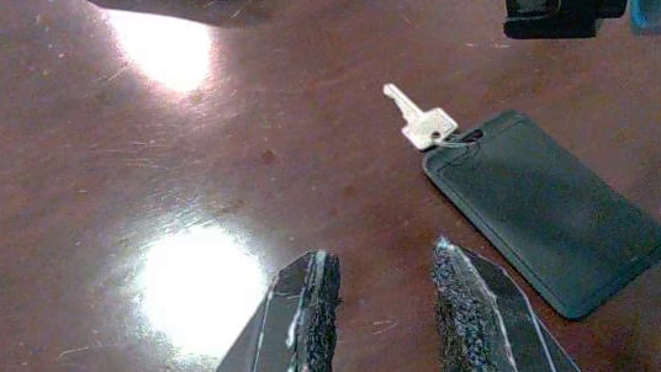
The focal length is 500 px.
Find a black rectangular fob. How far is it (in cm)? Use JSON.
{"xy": [545, 210], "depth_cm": 23.1}
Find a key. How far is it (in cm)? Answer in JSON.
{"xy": [421, 120], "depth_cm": 27.2}
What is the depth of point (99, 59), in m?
0.336
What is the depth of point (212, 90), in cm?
30.6
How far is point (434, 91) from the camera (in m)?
0.283
